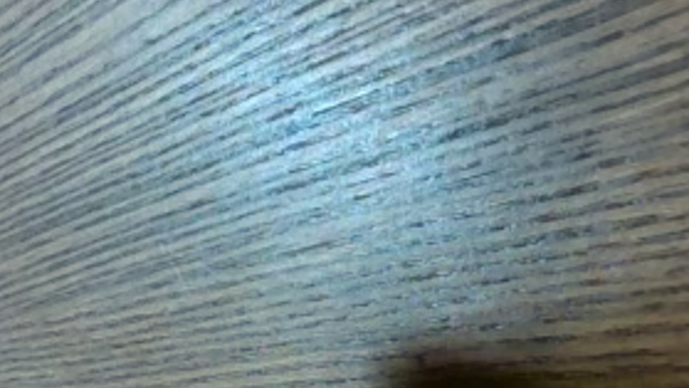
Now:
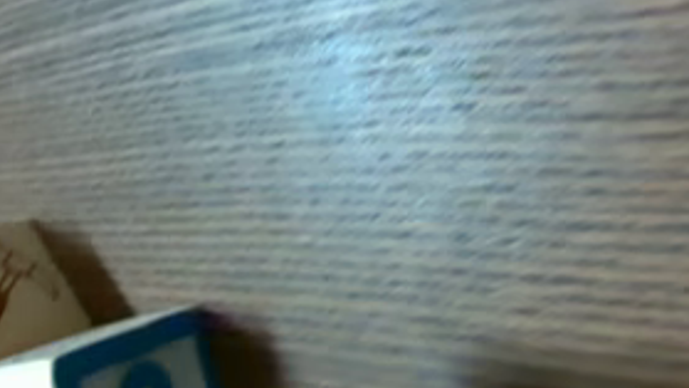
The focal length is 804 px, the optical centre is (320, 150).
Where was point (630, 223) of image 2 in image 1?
out of view
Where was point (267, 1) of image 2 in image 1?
out of view
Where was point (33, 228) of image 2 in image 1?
out of view
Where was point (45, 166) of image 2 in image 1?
out of view
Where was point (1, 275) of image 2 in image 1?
out of view
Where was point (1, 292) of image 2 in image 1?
out of view
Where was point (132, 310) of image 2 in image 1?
out of view
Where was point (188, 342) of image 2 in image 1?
out of view
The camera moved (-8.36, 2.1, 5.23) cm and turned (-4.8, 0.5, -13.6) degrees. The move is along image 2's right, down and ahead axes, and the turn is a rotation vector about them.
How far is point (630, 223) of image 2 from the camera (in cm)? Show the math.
In image 1: out of view, so can't triangulate
Depth by eye: about 8.9 cm
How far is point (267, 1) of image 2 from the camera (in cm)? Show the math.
In image 1: out of view, so can't triangulate
Depth by eye: about 11.8 cm
